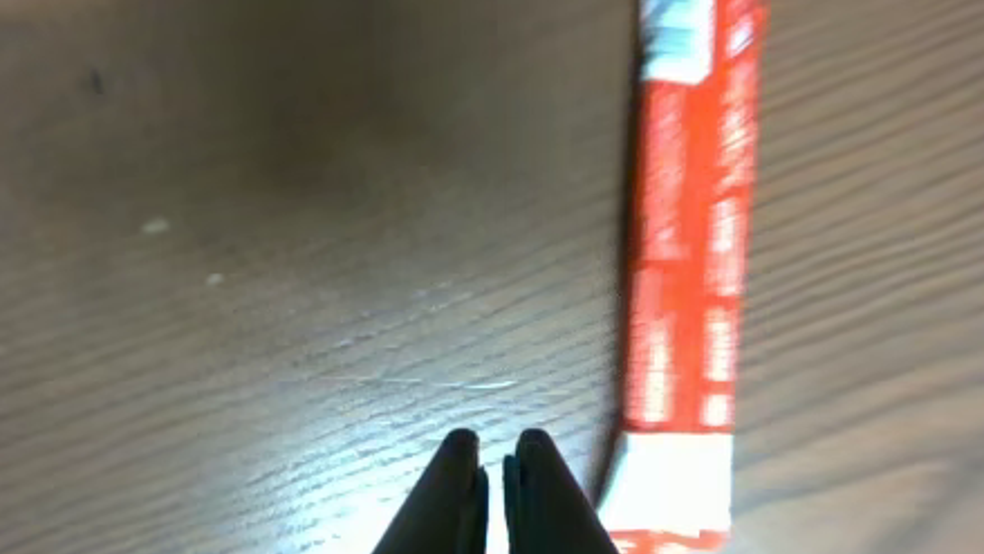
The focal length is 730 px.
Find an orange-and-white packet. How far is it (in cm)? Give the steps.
Location: (666, 501)
Edges: (631, 238), (745, 246)
Size in the image = sqrt((745 - 631)^2 + (246 - 238)^2) = 114 px
True size: about 2.9 cm
Depth = focal length * true size / size in the image = 730 * 2.9 / 114 = 18.6 cm
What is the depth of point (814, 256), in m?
0.183
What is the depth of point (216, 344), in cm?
16.6
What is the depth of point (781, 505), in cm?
18.3
